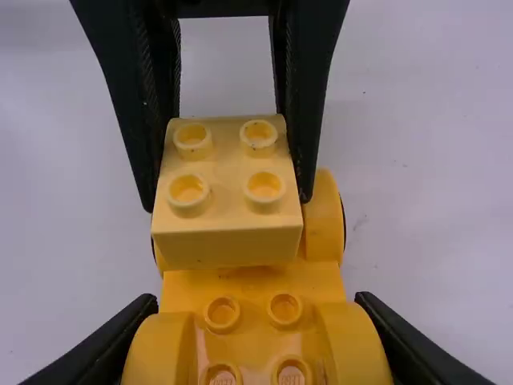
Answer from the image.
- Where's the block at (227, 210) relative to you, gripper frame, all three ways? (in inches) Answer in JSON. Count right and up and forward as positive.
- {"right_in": -0.3, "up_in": 1.5, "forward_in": -0.3}
